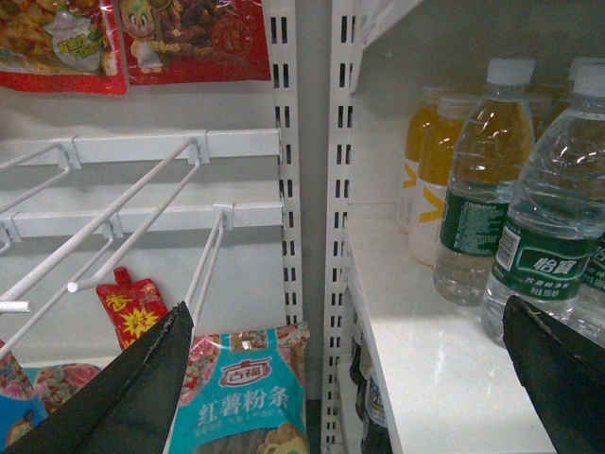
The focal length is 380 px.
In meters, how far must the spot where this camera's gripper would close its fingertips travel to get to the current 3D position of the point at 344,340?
0.599

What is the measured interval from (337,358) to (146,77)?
53.9 centimetres

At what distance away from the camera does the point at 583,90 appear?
0.244 meters

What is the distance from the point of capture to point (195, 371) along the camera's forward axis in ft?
1.948

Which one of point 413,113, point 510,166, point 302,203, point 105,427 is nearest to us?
point 105,427

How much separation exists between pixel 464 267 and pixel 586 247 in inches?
4.28

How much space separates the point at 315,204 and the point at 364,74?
0.187 m

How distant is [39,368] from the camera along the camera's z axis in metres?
0.558

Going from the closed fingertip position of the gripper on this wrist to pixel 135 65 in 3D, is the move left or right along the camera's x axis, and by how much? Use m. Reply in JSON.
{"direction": "left", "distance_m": 0.193}

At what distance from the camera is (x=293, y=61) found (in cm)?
45.0

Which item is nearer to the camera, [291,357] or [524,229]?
[524,229]

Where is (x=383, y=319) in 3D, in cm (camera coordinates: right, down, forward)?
(6.9, 8.3, 37.4)

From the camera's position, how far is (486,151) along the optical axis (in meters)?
0.312

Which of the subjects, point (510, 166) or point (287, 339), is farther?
point (287, 339)

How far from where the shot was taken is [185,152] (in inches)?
17.49

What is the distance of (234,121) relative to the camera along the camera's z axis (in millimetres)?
464

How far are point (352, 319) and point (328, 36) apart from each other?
429mm

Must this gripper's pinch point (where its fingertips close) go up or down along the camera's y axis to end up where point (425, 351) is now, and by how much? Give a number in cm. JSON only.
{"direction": "down", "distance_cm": 8.0}

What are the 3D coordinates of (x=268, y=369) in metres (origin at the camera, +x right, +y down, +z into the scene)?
(-0.064, 0.197, 0.557)

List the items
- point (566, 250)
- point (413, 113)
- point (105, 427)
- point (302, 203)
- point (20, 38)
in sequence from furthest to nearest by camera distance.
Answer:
point (302, 203)
point (413, 113)
point (20, 38)
point (566, 250)
point (105, 427)

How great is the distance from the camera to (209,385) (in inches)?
21.98

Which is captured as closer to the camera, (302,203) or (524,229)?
(524,229)

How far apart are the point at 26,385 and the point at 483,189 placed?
47.4 centimetres

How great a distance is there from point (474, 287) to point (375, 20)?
11.63 inches

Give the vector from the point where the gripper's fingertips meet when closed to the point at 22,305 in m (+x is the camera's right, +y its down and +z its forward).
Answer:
(-0.137, 0.009, 0.067)

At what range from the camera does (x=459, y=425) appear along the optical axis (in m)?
0.276

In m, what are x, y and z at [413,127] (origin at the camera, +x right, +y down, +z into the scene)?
(0.115, -0.123, 0.437)
